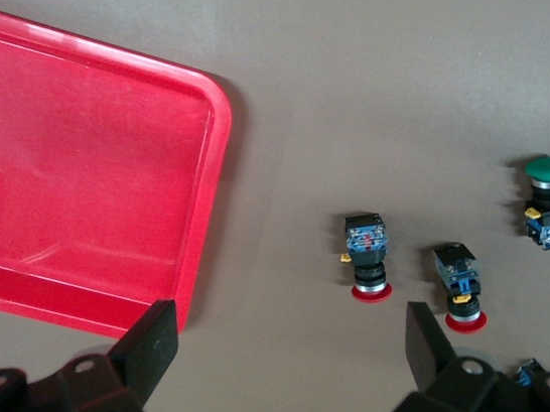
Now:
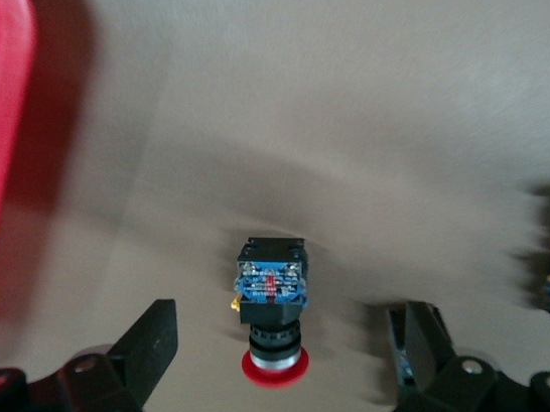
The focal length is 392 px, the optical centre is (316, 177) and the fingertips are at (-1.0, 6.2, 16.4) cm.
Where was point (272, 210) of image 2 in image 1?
[357, 198]
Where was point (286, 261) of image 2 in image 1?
[375, 224]
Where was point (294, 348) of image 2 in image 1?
[383, 278]
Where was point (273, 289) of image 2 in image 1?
[369, 242]
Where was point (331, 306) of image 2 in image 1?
[400, 253]
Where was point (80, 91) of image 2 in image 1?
[241, 148]
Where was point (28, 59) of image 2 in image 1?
[229, 138]
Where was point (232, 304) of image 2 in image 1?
[341, 259]
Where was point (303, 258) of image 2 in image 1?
[382, 223]
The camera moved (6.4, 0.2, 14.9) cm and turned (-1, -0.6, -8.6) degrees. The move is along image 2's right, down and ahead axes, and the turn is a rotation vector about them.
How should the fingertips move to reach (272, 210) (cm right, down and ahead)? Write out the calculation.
Same point in image 1: (357, 198)
Lens distortion: small
With the camera's turn undone = (357, 198) rotated by (1, 0.6, 8.6) degrees = (358, 197)
Disparity in x = 358 - 272 = 86 px
Pixels from centre = 358 - 316 = 42 px
Depth = (focal length * move right - pixels from centre * move ahead) / disparity = (392 * 6.4 - 42 * 14.9) / 86 = (2508.8 - 625.8) / 86 = 1883 / 86 = 21.9 cm
Right of the camera = (x - centre x) * depth / focal length = (272 - 316) * 21.9 / 392 = -2.5 cm
Down from the camera = (y - centre y) * depth / focal length = (210 - 177) * 21.9 / 392 = 1.8 cm
Offset = (right, down, depth) - fingertips = (-2.5, 1.8, 21.9) - (-1.0, 6.2, 16.4) = (-1.5, -4.4, 5.5) cm
Between the fingers? no
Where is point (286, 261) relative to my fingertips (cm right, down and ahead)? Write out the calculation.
Same point in image 1: (375, 224)
Lens distortion: small
With the camera's turn undone = (375, 224) rotated by (1, 0.6, 8.6) degrees = (372, 226)
Disparity in x = 372 - 286 = 86 px
Pixels from centre = 372 - 316 = 56 px
Depth = (focal length * move right - pixels from centre * move ahead) / disparity = (392 * 6.4 - 56 * 14.9) / 86 = (2508.8 - 834.4) / 86 = 1674.4 / 86 = 19.5 cm
Right of the camera = (x - centre x) * depth / focal length = (286 - 316) * 19.5 / 392 = -1.5 cm
Down from the camera = (y - centre y) * depth / focal length = (261 - 177) * 19.5 / 392 = 4.2 cm
Offset = (right, down, depth) - fingertips = (-1.5, 4.2, 19.5) - (-1.0, 6.2, 16.4) = (-0.5, -2.0, 3.1) cm
Between the fingers? no
